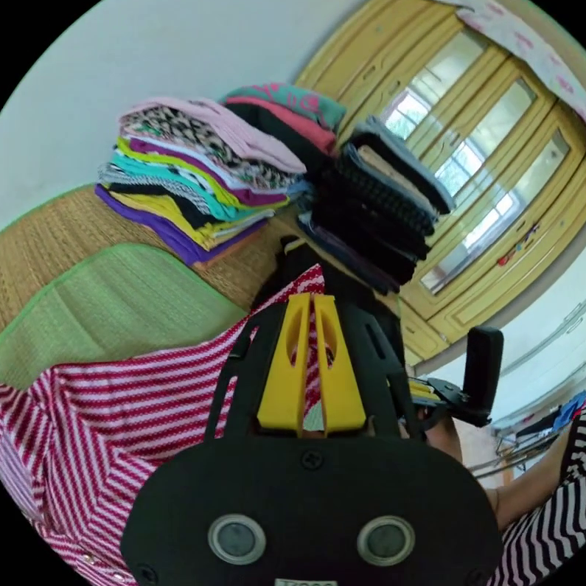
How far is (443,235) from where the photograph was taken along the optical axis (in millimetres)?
919

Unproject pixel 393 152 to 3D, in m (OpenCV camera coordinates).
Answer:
(0.287, -0.427, 0.489)

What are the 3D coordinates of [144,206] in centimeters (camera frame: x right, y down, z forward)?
(-29.6, -17.0, 33.1)

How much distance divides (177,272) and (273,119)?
0.560 metres

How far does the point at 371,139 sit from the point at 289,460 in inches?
28.46

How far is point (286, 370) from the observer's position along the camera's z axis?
77 mm

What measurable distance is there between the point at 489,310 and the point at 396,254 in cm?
112.7

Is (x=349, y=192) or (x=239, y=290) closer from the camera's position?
(x=239, y=290)

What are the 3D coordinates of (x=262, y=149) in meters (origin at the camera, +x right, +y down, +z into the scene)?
(-0.052, -0.224, 0.280)

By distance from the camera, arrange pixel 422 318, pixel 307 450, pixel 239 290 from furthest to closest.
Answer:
pixel 422 318 > pixel 239 290 > pixel 307 450

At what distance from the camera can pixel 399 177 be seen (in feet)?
1.721

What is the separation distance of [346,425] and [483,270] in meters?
1.416

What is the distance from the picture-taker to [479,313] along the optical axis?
1.058 metres

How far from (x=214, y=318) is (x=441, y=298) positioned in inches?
52.84

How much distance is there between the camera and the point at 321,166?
2.019 feet

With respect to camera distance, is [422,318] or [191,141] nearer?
[191,141]

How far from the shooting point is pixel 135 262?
1.025 ft

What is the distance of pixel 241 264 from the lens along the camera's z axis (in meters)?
0.452

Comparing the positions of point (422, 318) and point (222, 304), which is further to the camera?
point (422, 318)

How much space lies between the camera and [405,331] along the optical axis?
135.1 centimetres

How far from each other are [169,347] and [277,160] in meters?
0.364

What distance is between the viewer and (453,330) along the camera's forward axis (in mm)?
1212

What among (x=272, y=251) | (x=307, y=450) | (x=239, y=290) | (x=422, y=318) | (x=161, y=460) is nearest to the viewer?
(x=307, y=450)
